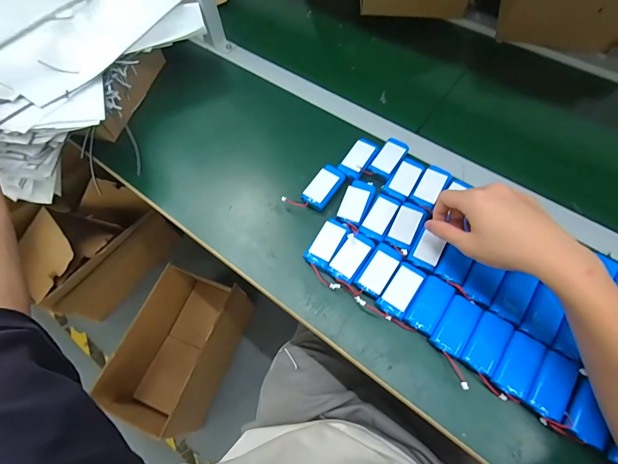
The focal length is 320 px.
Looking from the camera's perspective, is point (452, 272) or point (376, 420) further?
point (376, 420)

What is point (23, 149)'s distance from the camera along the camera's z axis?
1.408ft

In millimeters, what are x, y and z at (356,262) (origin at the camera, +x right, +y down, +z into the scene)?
(61, 39, 418)

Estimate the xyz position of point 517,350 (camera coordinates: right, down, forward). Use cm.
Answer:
(23.3, 13.3, 36.2)

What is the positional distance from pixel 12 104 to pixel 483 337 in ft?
2.171

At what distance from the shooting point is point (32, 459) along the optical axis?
0.196m

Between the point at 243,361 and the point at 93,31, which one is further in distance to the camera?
the point at 243,361

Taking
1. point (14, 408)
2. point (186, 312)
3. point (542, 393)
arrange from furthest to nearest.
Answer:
point (186, 312)
point (542, 393)
point (14, 408)

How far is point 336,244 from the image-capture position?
427mm

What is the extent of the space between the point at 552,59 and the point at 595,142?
0.214 meters

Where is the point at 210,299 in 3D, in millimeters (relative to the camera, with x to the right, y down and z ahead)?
(-329, 226, 1083)

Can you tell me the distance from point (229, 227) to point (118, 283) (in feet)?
2.969

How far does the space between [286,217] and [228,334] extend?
2.098 ft

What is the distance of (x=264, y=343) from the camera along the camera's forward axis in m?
1.120

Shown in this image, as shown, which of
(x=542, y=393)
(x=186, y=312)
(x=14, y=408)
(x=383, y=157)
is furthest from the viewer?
(x=186, y=312)

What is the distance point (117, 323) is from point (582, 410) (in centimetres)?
132.9

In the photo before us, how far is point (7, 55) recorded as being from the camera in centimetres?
44.6

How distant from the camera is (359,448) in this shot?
0.429 m

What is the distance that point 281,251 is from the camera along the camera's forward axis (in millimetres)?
452

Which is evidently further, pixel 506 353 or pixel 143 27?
pixel 143 27

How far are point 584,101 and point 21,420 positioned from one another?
903 mm

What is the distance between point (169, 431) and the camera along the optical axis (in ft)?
2.570

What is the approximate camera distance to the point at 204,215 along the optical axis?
489mm
